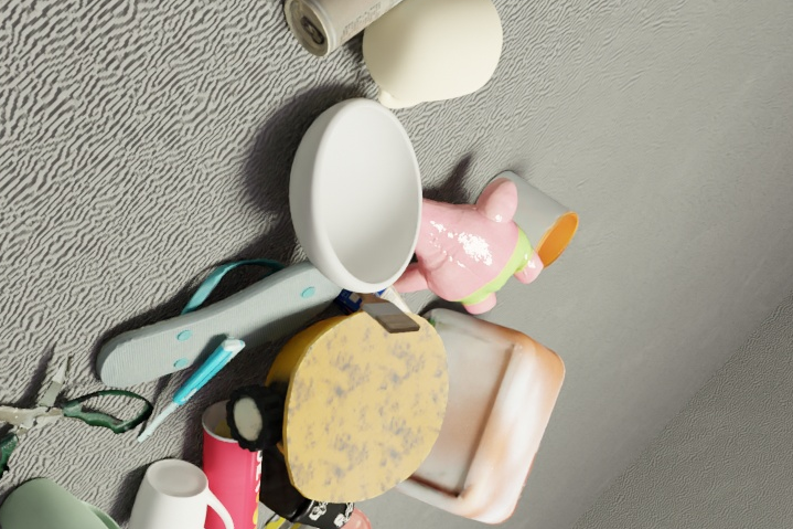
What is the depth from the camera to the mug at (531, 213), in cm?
126.0
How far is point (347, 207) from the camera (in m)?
0.917
